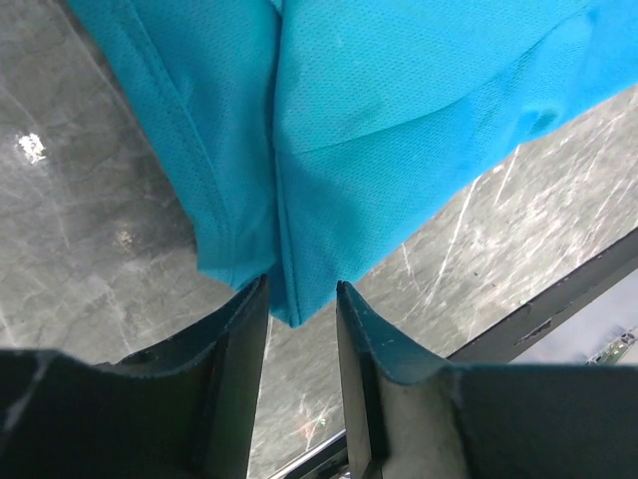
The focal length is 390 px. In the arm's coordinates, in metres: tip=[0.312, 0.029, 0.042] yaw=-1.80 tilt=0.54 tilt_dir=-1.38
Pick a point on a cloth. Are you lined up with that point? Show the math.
Cloth: at (313, 127)
Where the gripper would land: (291, 272)
Error right in the picture ~ 0.013 m
Error up in the picture ~ 0.056 m
Picture right, in the arm's axes = (cos(yaw), sin(yaw)) = (cos(-1.80), sin(-1.80)) = (-0.227, -0.974)
Picture up, in the arm's axes = (-sin(yaw), cos(yaw)) = (0.974, -0.227)
Move = error right * picture right + error up * picture up = 0.013 * (-0.227, -0.974) + 0.056 * (0.974, -0.227) = (0.052, -0.025) m
Target = tip + move = (0.312, 0.029) + (0.052, -0.025) = (0.364, 0.004) m
Distance to move = sqrt(0.052**2 + (-0.025)**2) = 0.058 m
Lined up (within 0.02 m)? 0.058 >= 0.02, so no
